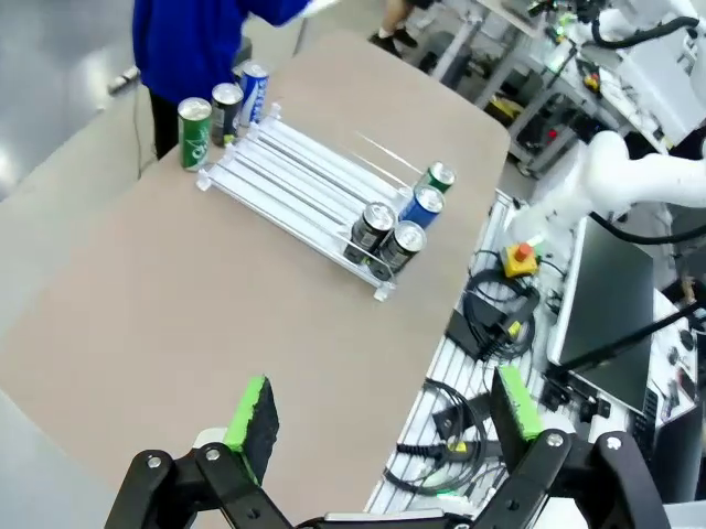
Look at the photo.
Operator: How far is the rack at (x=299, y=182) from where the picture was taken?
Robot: around 71.4 cm
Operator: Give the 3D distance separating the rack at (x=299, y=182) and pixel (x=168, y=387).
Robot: around 41.9 cm
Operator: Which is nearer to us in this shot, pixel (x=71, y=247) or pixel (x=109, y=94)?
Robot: pixel (x=71, y=247)
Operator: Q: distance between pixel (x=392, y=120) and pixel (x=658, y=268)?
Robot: around 296.1 cm
